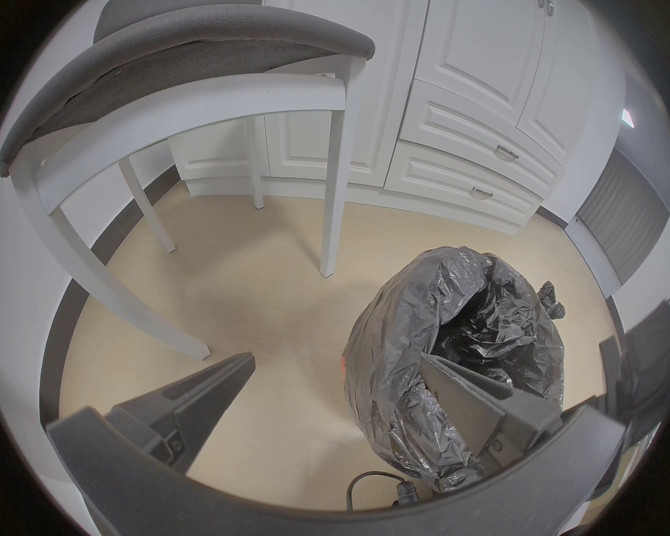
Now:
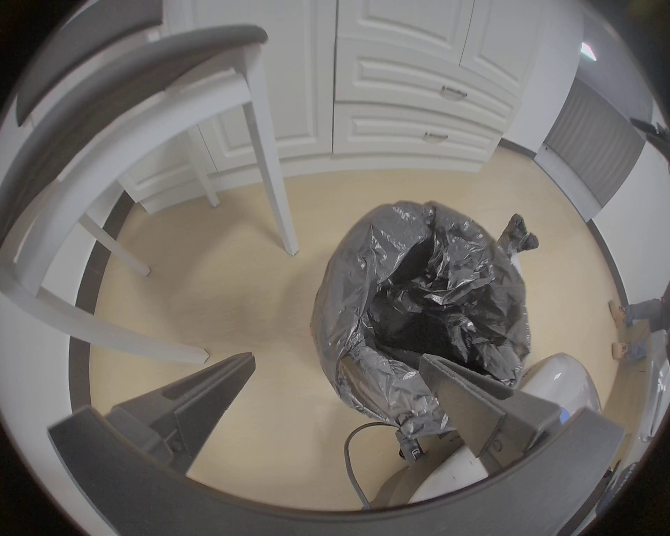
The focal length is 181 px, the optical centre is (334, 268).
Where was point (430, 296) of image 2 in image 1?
[476, 347]
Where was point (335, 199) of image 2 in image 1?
[377, 233]
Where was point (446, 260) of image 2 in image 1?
[497, 313]
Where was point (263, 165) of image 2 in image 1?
[332, 179]
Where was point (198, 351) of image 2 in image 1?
[200, 346]
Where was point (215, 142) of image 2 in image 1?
[276, 147]
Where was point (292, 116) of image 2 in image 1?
[355, 144]
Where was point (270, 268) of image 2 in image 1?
[301, 283]
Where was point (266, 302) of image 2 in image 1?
[288, 316]
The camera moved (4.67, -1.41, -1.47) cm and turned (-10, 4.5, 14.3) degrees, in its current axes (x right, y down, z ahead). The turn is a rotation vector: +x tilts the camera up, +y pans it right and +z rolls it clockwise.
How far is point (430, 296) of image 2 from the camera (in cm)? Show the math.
Same point in image 1: (476, 347)
Lens distortion: too large to triangulate
Depth ≈ 20.0 cm
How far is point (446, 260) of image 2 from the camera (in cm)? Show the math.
Same point in image 1: (497, 313)
Lens distortion: too large to triangulate
Depth ≈ 19.6 cm
